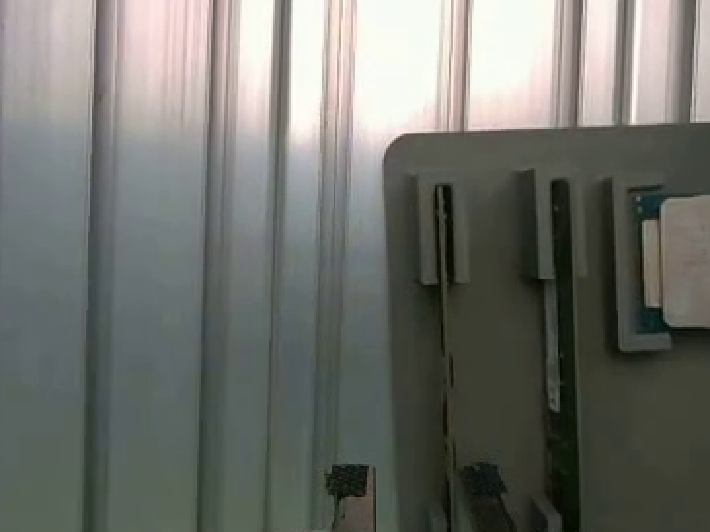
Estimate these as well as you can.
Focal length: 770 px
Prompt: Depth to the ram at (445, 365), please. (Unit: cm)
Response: 25.5 cm

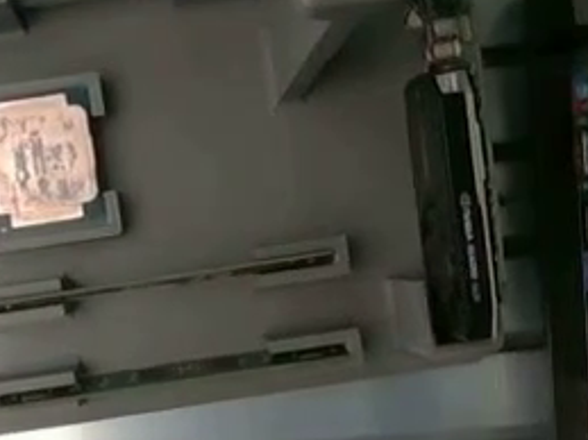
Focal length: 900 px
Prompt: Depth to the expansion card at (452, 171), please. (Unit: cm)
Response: 30.1 cm

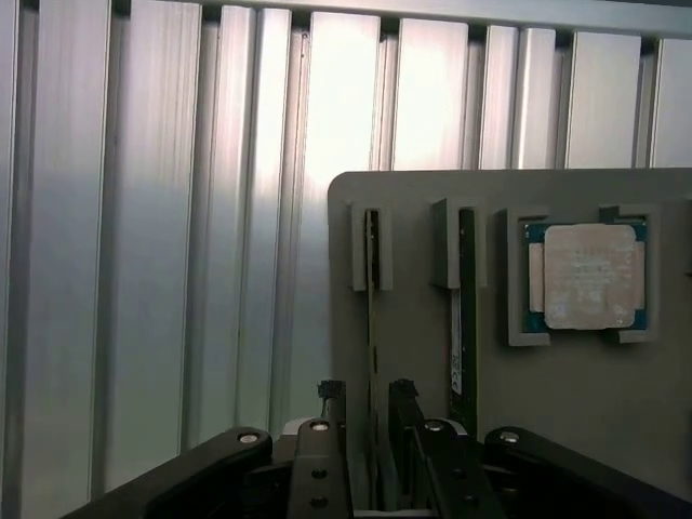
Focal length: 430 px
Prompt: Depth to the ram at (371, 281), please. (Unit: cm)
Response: 16.0 cm

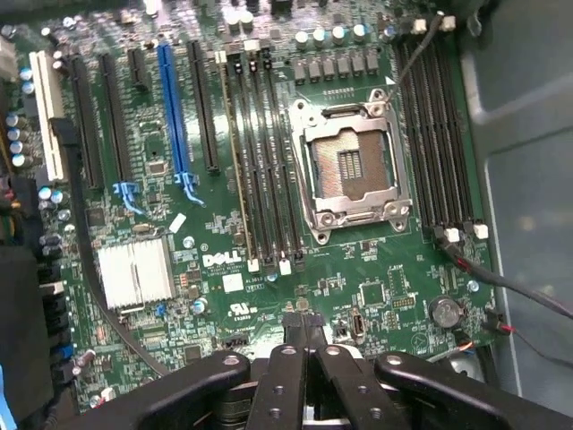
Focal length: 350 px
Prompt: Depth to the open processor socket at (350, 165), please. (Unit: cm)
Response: 24.9 cm

